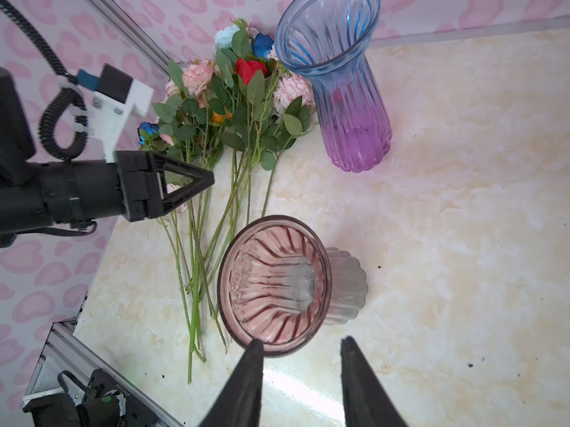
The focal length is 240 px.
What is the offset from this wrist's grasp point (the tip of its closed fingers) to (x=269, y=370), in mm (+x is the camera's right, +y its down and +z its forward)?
(-28, 180, 282)

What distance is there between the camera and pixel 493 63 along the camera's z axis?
1.130 ft

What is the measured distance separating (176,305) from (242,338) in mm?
370

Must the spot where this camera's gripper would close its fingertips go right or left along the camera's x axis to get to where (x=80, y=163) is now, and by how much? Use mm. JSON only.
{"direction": "left", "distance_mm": 201}

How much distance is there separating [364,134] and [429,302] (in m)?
0.226

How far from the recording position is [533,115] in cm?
30.6

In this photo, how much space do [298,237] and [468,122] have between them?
334 mm

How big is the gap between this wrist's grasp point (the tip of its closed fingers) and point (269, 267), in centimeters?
13.4

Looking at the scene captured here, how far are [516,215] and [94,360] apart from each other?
31.99 inches

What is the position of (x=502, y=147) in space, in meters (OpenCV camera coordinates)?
(0.303, -0.086, 0.313)

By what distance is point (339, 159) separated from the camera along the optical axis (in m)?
0.368

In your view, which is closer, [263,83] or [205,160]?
[263,83]

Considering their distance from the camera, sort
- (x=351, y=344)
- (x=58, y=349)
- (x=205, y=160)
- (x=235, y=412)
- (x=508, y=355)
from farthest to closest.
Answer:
(x=58, y=349) → (x=205, y=160) → (x=508, y=355) → (x=351, y=344) → (x=235, y=412)

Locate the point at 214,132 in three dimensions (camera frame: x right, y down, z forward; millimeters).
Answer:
(-158, -171, 554)

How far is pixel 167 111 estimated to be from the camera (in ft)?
1.844

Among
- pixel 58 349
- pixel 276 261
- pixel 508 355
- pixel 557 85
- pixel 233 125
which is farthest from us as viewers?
pixel 58 349

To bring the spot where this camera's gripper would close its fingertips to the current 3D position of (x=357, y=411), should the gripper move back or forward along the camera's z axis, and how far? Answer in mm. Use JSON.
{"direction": "back", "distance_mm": 32}

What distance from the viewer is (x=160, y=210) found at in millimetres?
264

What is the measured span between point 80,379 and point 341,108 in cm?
73.6

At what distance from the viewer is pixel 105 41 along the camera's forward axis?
0.638m

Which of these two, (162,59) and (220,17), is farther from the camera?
(162,59)

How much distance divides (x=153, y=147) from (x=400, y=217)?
560mm

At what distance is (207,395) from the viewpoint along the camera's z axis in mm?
411

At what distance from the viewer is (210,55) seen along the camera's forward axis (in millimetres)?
674

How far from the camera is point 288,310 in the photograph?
21.4 centimetres

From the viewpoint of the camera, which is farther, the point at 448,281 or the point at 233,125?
the point at 233,125

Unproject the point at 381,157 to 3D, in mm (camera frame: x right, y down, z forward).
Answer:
(150, -81, 361)
